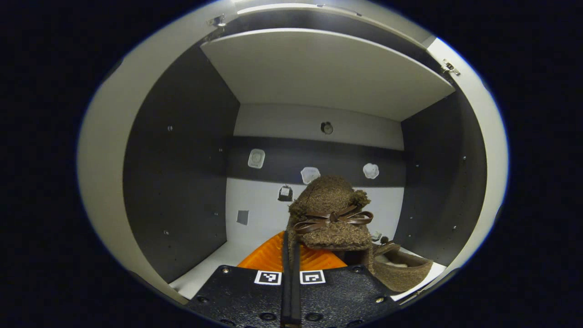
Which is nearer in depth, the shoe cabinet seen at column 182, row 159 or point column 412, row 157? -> The shoe cabinet seen at column 182, row 159
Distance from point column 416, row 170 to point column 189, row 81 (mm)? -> 525 mm
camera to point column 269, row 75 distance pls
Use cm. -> 23.9 cm
